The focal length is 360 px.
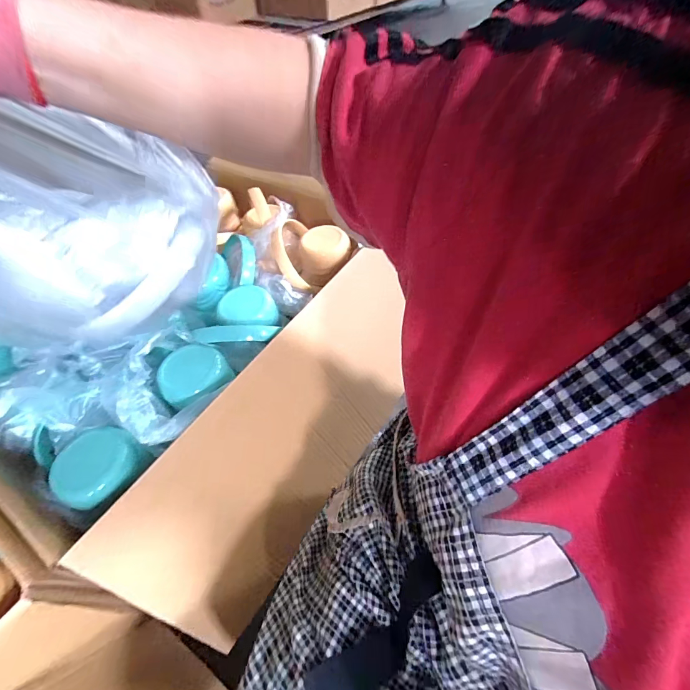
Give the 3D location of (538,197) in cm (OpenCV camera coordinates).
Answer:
(8.3, -6.4, 15.7)

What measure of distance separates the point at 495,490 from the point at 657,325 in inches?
4.29

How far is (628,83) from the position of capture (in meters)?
0.129

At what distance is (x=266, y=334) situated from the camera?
0.566m

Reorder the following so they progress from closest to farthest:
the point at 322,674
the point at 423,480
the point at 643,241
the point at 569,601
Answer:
the point at 643,241
the point at 569,601
the point at 423,480
the point at 322,674

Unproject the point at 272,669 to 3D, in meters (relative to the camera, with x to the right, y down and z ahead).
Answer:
(-0.062, 0.280, 0.314)

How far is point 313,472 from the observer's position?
0.571m

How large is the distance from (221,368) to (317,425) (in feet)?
0.563

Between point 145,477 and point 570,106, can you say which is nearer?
point 570,106

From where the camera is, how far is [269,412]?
521 millimetres

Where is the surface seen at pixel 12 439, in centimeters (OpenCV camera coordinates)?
(-44.6, 12.7, 48.8)

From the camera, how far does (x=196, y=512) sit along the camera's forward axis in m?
0.465

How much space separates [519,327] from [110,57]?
259mm

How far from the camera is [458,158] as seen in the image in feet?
0.585

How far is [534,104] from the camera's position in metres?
0.150

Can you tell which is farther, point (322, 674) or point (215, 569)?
point (215, 569)

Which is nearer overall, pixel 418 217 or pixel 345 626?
pixel 418 217

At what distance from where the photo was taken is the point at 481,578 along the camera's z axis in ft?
0.659

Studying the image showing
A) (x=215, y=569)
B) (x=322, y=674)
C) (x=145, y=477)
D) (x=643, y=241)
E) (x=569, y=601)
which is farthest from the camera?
(x=215, y=569)

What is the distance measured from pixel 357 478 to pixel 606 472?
0.279 meters

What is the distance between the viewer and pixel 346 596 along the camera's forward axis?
33.4 cm

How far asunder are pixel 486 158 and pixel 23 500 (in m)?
0.595

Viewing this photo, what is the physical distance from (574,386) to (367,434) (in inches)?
20.16
